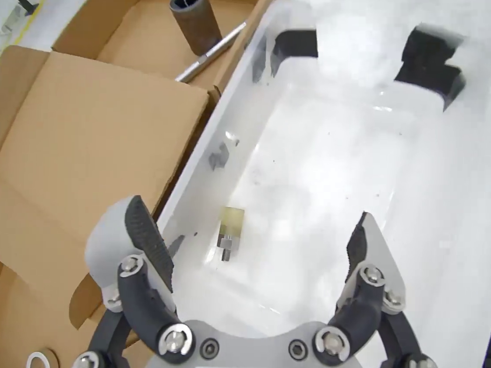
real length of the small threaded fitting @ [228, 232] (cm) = 5.8
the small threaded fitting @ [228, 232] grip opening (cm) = 2.5
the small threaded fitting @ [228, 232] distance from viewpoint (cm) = 22.7
